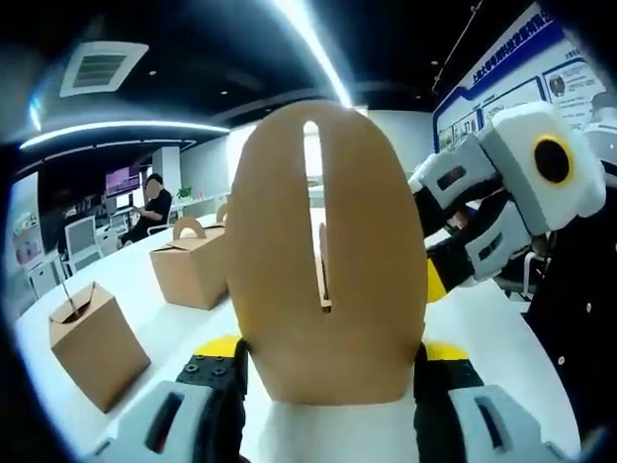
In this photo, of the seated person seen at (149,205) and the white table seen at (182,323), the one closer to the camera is the white table.
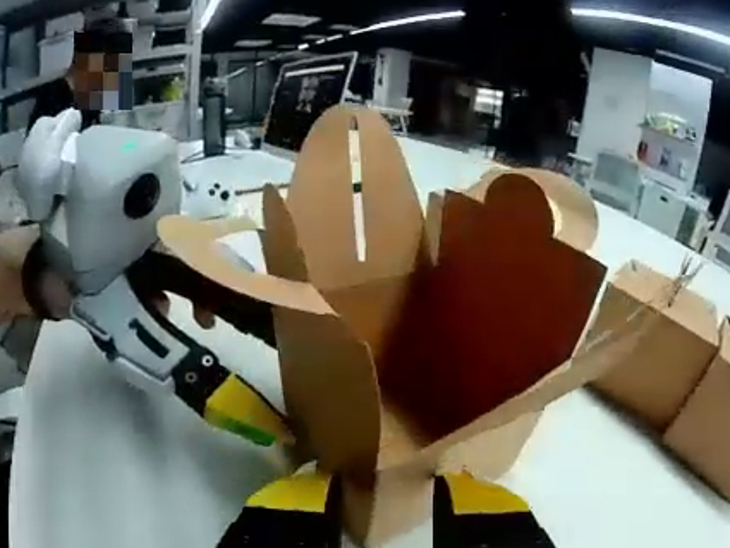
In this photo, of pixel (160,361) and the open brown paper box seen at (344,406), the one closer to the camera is the open brown paper box seen at (344,406).
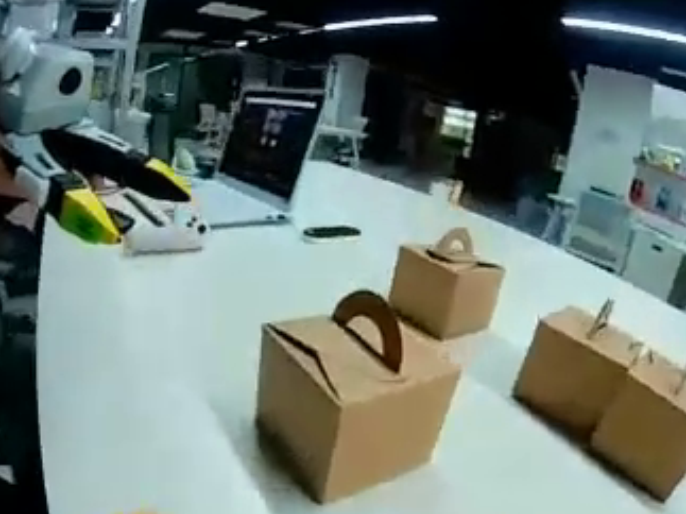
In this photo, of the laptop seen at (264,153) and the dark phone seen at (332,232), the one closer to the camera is the dark phone.
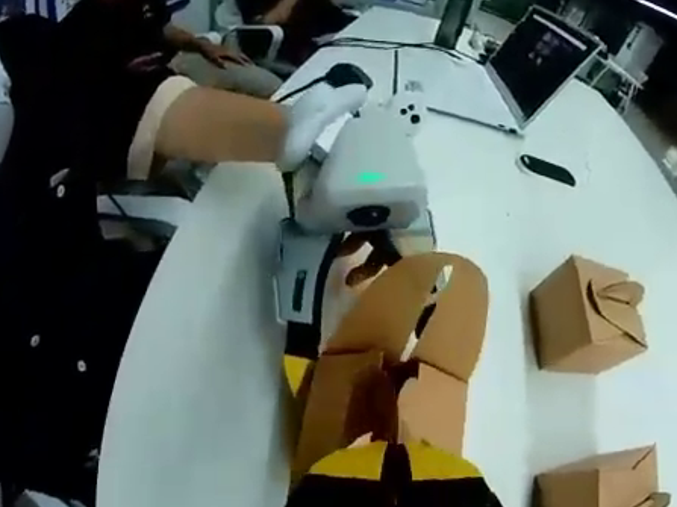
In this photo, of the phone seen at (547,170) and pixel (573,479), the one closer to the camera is pixel (573,479).
